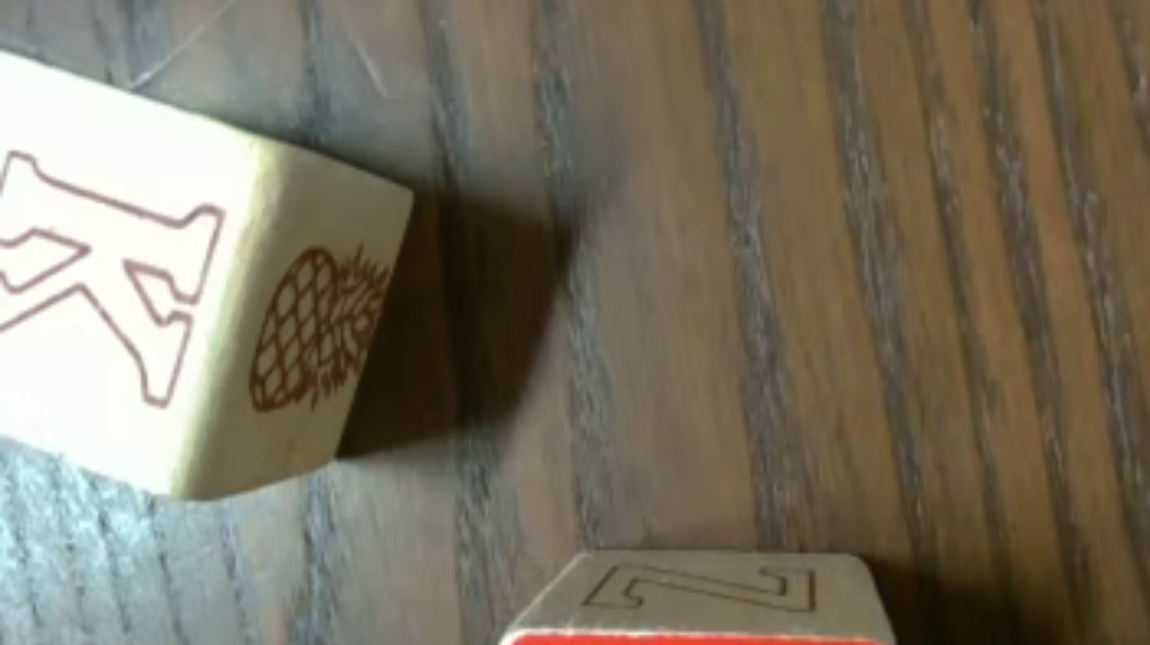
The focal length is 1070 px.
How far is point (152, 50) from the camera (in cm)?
11.4
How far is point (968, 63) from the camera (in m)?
0.100
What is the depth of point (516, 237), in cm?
10.8
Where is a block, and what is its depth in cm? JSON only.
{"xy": [158, 253], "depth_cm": 8.1}
